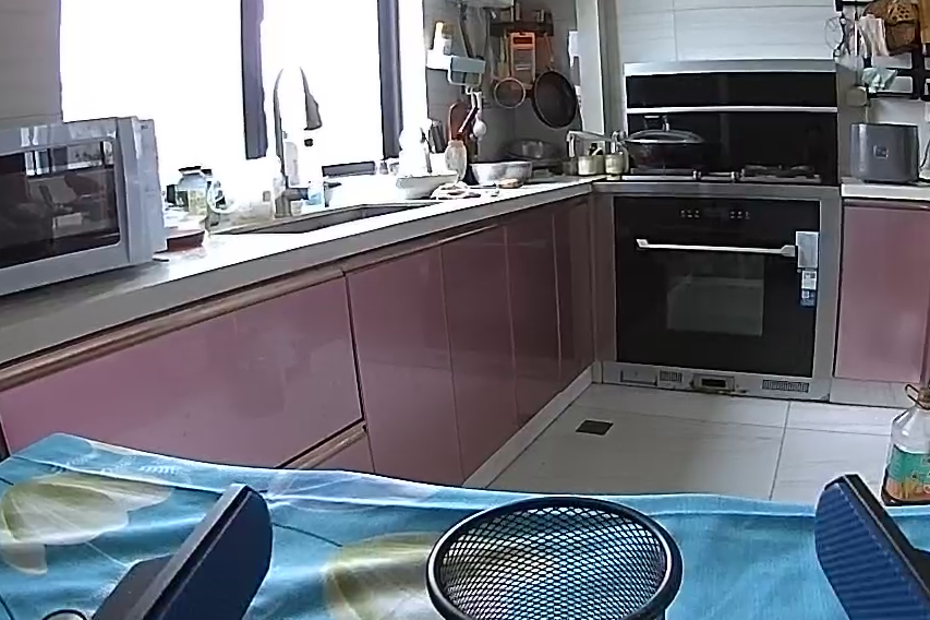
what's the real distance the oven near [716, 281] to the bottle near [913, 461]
1.04 m
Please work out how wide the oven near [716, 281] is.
0.82 m
